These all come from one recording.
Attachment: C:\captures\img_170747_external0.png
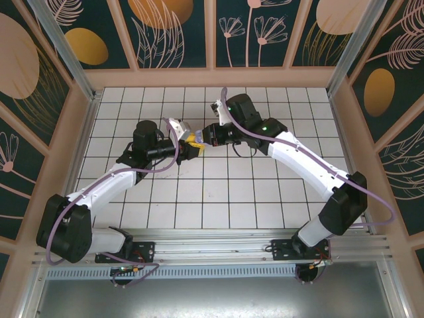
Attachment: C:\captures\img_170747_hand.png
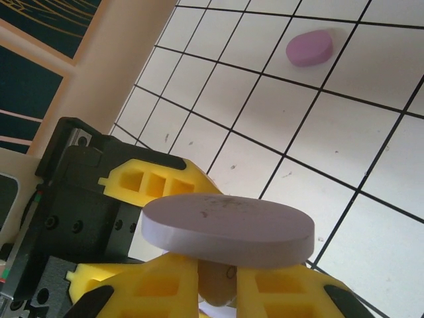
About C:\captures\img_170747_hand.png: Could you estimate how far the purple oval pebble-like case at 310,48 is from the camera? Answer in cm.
It's 34.8 cm away.
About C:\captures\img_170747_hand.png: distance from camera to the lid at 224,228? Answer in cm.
That's 7.3 cm.
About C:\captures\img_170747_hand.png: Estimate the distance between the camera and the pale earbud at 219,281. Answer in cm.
It's roughly 8.3 cm from the lens.
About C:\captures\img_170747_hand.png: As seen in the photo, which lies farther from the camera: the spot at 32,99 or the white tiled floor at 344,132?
The spot at 32,99, I'd say.
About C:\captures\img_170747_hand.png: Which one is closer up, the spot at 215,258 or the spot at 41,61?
The spot at 215,258, it seems.
